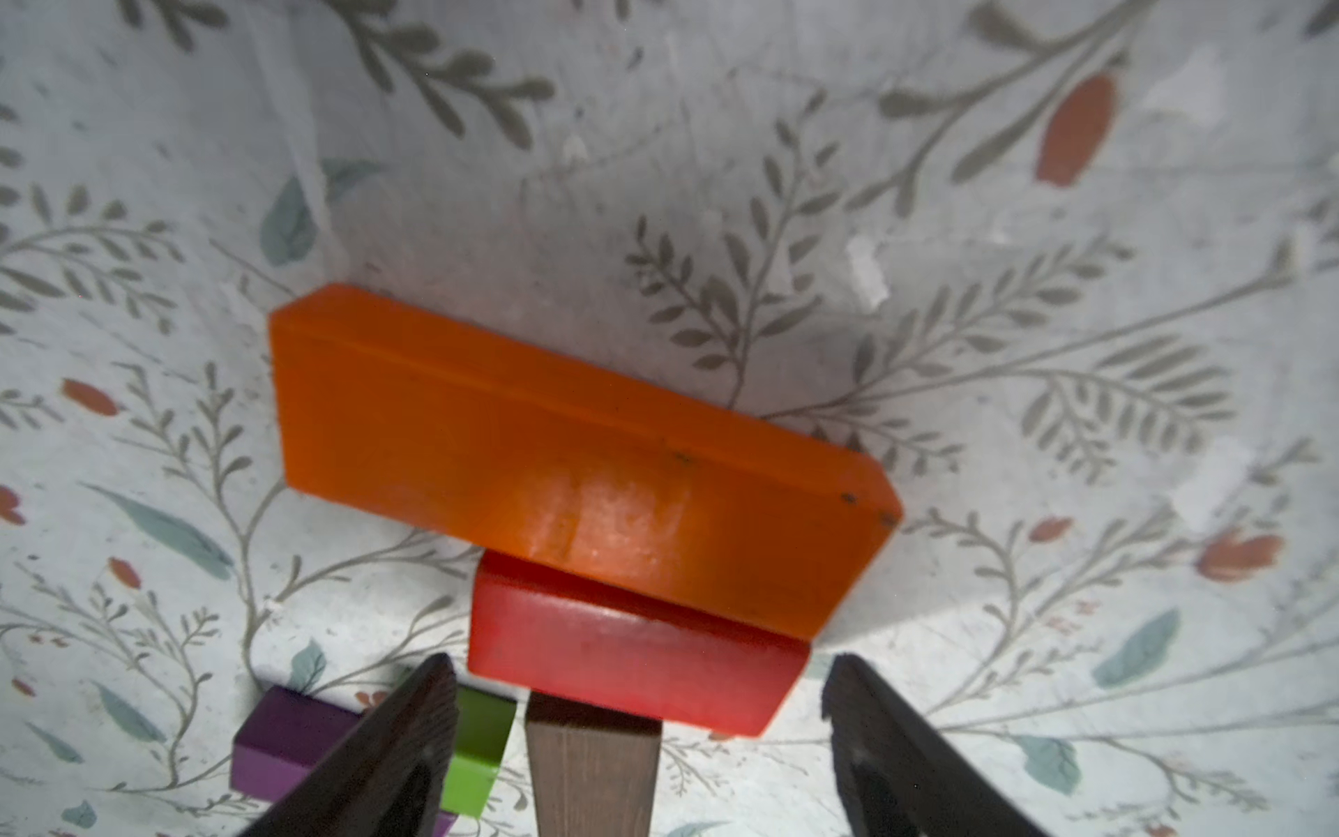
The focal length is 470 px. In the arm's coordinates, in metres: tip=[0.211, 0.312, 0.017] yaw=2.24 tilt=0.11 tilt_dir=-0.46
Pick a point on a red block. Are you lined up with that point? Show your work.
Red block: pixel (629, 651)
Spot straight below the gripper: (653, 678)
Error right in the image ≈ -0.004 m
Error up in the image ≈ 0.014 m
Image right, in the arm's axes = (cos(yaw), sin(yaw)) = (cos(2.24), sin(2.24)) = (-0.620, 0.784)
Image up, in the arm's axes = (-sin(yaw), cos(yaw)) = (-0.784, -0.620)
Move = error right · image right + error up · image up = -0.004 · (-0.620, 0.784) + 0.014 · (-0.784, -0.620) = (-0.008, -0.012) m
Target = tip + move = (0.211, 0.312) + (-0.008, -0.012) = (0.203, 0.300) m
Distance to move = √((-0.008)² + (-0.012)²) = 0.014 m
Lined up (within 0.02 m)? 0.014 < 0.02, so yes
